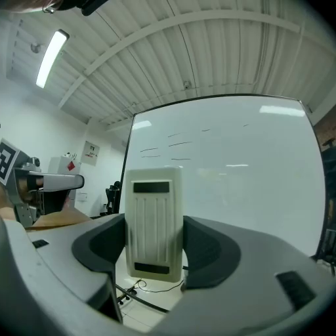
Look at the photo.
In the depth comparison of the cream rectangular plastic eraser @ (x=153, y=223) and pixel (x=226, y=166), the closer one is the cream rectangular plastic eraser @ (x=153, y=223).
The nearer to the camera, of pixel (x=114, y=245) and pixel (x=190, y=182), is pixel (x=114, y=245).
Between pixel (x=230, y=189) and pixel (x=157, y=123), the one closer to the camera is pixel (x=230, y=189).
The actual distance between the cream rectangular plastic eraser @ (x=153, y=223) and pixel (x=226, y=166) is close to 0.412 m.
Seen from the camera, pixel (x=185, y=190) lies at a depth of 0.429 m.
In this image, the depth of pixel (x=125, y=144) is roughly 3.390 m.
